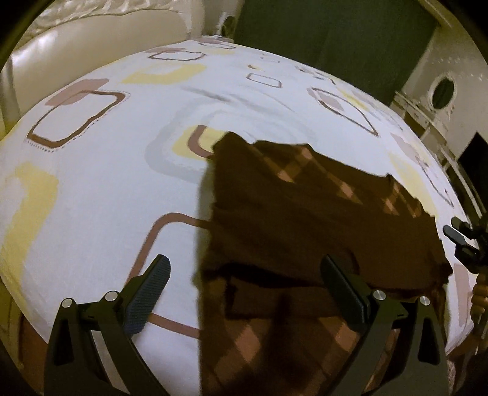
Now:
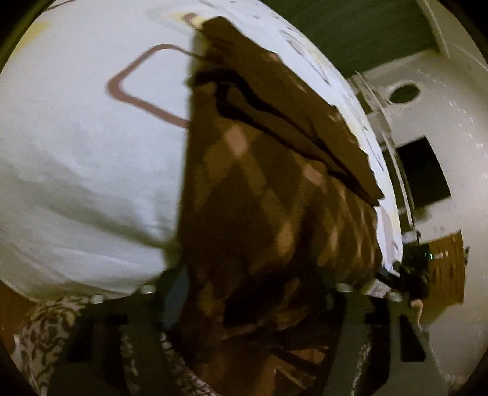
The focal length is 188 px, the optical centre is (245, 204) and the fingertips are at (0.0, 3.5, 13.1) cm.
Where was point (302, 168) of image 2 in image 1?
[335, 333]
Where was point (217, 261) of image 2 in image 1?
out of view
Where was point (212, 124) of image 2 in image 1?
[222, 333]
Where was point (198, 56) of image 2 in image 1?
[206, 221]
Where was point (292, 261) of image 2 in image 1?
out of view
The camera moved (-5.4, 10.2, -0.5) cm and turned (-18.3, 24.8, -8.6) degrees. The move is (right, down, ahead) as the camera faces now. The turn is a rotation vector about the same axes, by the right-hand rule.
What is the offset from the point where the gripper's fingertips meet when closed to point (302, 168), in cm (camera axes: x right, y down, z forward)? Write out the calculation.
Match in image 1: (335, 333)
Lens distortion: too large to triangulate
Depth ≈ 16.6 cm
Right of the camera ≈ 5.2 cm
Down from the camera ≈ -3.3 cm
Offset = (right, down, depth) - fingertips = (5.2, -3.3, 16.6) - (0.0, 3.5, 13.1) = (5.2, -6.8, 3.5) cm
Would closing now pinch that exact spot? no
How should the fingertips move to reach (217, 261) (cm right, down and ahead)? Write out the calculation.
Match in image 1: out of view, so can't triangulate
Depth ≈ 10.5 cm
Right of the camera = (x - centre x) * depth / focal length = (217 - 245) * 10.5 / 188 = -1.6 cm
Down from the camera = (y - centre y) * depth / focal length = (261 - 204) * 10.5 / 188 = 3.2 cm
Offset = (right, down, depth) - fingertips = (-1.6, 3.2, 10.5) - (0.0, 3.5, 13.1) = (-1.6, -0.3, -2.6) cm
Would closing now pinch that exact spot? yes
